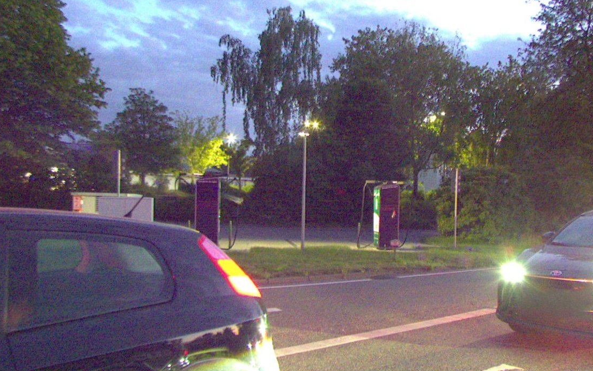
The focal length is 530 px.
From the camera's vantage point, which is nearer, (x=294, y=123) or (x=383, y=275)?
(x=383, y=275)

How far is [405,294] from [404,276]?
252cm

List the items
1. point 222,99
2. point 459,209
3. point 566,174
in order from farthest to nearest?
point 222,99 → point 566,174 → point 459,209

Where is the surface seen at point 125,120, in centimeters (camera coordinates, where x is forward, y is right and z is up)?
(4609, -1448, 527)

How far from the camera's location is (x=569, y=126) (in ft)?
106

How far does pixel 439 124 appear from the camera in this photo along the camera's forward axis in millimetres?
48416

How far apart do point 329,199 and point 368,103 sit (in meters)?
8.00

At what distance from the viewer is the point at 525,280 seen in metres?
5.96

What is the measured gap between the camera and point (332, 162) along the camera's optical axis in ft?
119

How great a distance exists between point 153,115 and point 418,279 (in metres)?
40.8

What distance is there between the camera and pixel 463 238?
2297cm

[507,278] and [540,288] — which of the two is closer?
[540,288]

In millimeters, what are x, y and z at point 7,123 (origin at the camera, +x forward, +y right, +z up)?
(22917, -12075, 2471)

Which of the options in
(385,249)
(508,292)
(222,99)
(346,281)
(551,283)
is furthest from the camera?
(222,99)

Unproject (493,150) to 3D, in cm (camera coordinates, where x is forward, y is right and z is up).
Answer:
(5496, 2060, 351)

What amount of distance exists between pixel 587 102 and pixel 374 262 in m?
22.4

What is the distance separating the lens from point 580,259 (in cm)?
579

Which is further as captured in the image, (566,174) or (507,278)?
(566,174)

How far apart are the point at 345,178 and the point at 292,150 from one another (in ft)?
16.4

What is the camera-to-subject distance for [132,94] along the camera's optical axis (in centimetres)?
4686

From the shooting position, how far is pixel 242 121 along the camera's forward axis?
36.4 meters

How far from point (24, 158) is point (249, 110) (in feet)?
61.0

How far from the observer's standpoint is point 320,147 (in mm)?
36374
